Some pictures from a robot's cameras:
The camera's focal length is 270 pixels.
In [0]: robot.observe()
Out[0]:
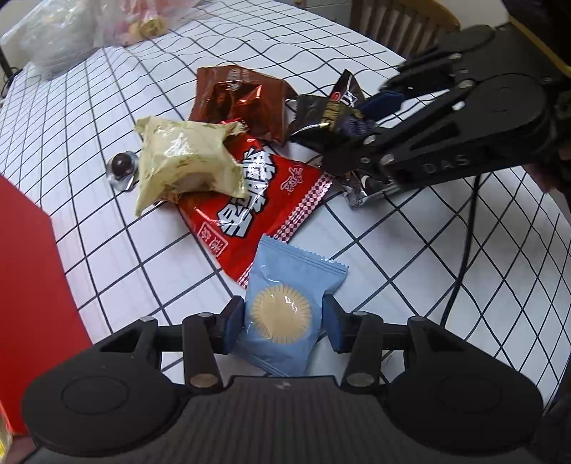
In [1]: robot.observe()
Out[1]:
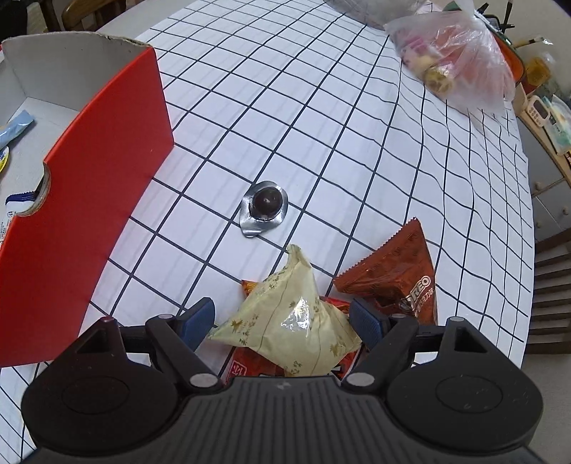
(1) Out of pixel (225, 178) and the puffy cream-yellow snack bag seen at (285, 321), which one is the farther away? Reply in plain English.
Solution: Comparing the puffy cream-yellow snack bag seen at (285, 321) and pixel (225, 178), the more distant object is pixel (225, 178).
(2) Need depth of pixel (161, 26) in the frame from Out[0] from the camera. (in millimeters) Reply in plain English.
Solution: Relative to the camera, pixel (161, 26) in the frame from Out[0] sits at a depth of 331 millimeters.
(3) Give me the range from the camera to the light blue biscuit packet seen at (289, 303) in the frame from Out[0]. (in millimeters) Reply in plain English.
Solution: The light blue biscuit packet seen at (289, 303) in the frame from Out[0] appears at a camera distance of 143 millimeters.
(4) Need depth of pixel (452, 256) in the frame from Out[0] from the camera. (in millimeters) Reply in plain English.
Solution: In camera coordinates, pixel (452, 256) in the frame from Out[0] has a depth of 182 millimeters.
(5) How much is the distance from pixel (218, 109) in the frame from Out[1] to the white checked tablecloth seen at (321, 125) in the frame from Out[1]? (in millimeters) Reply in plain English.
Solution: The distance from pixel (218, 109) in the frame from Out[1] to the white checked tablecloth seen at (321, 125) in the frame from Out[1] is 104 millimeters.
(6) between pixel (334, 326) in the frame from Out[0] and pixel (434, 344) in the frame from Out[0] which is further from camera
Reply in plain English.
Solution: Of pixel (334, 326) in the frame from Out[0] and pixel (434, 344) in the frame from Out[0], the one farther from the camera is pixel (334, 326) in the frame from Out[0].
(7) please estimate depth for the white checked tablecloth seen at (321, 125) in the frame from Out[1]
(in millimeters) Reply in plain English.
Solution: As far as I can tell, the white checked tablecloth seen at (321, 125) in the frame from Out[1] is 252 millimeters from the camera.
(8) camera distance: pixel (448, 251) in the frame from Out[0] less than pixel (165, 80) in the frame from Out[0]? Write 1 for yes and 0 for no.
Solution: 1
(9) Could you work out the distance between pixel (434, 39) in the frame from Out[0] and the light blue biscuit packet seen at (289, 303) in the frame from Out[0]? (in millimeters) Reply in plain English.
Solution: Straight-line distance, pixel (434, 39) in the frame from Out[0] to the light blue biscuit packet seen at (289, 303) in the frame from Out[0]: 974 millimeters.
